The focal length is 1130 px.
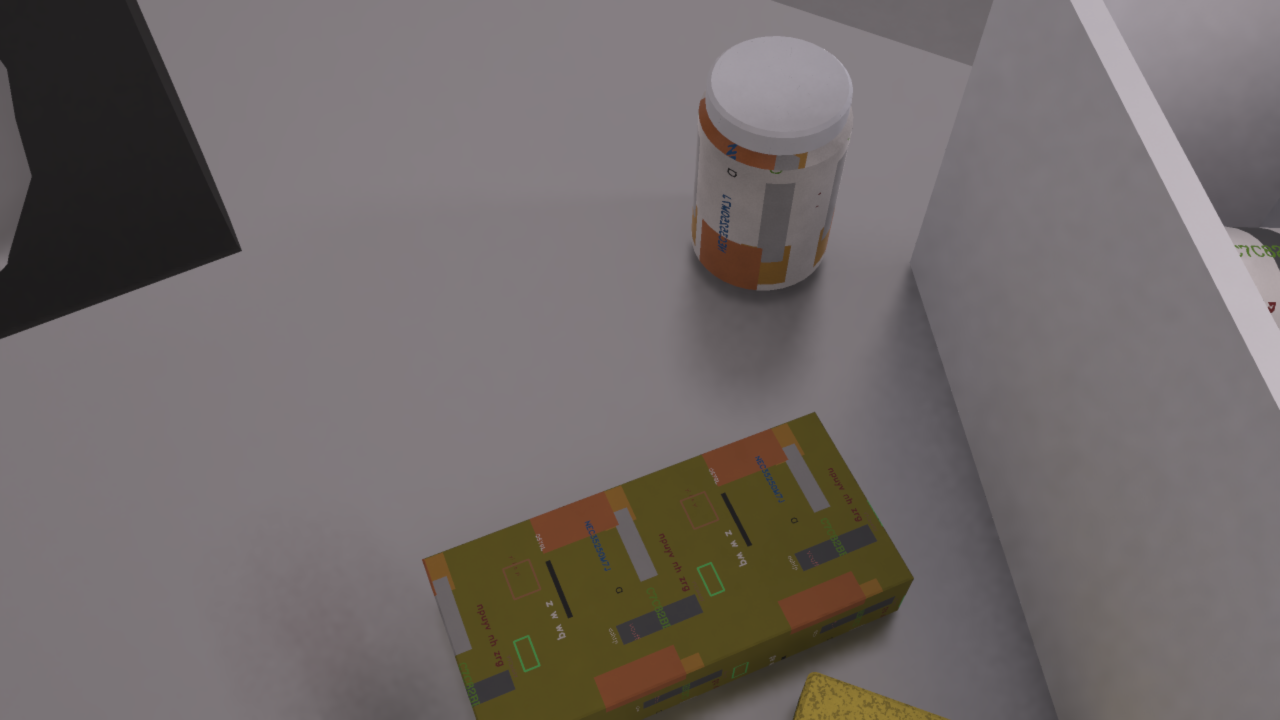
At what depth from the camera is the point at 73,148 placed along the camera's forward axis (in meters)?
0.15

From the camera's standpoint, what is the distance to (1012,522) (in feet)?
1.68

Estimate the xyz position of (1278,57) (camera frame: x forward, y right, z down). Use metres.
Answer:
(0.507, 0.288, -0.136)

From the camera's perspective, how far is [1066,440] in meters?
0.45

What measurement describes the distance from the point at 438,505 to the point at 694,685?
15.2 centimetres

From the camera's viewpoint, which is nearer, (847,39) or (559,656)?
(559,656)

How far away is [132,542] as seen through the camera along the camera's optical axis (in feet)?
1.73

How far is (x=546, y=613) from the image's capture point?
1.536 ft

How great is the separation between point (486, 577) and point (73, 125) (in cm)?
34.8

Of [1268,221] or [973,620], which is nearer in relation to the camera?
[973,620]

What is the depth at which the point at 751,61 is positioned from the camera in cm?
53.8

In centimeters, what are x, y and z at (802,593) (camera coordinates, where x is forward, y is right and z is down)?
(47.3, 6.8, 9.8)

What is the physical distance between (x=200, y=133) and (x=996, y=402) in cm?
48.2

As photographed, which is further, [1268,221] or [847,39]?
[847,39]

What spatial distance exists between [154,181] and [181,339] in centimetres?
46.2

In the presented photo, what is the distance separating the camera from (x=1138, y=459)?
15.42 inches

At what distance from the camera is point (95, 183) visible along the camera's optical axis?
0.16 meters
